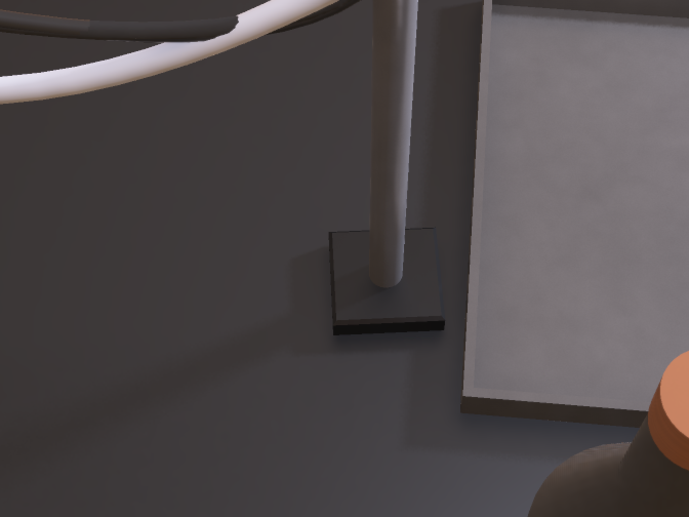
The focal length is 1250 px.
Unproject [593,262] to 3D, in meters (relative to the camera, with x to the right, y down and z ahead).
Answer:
(0.141, 0.002, 0.708)

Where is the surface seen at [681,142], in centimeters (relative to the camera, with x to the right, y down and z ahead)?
(20.4, -7.0, 75.3)

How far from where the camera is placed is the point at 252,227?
72.7 centimetres

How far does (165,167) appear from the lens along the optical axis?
29.53 inches

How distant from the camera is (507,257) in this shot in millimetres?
710

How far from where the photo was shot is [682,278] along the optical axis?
70.2 centimetres

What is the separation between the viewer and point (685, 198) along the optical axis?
2.399 ft

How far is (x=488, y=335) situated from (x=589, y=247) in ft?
0.274

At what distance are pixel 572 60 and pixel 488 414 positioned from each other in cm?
25.4

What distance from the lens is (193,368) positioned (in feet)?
2.223

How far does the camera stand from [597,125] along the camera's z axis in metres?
0.761

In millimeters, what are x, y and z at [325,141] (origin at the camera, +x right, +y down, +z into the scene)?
(-11, -71, 760)

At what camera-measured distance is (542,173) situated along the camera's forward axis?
2.433 feet

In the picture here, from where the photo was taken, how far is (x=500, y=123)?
762 mm

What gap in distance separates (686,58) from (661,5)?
40mm

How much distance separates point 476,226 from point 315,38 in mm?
185
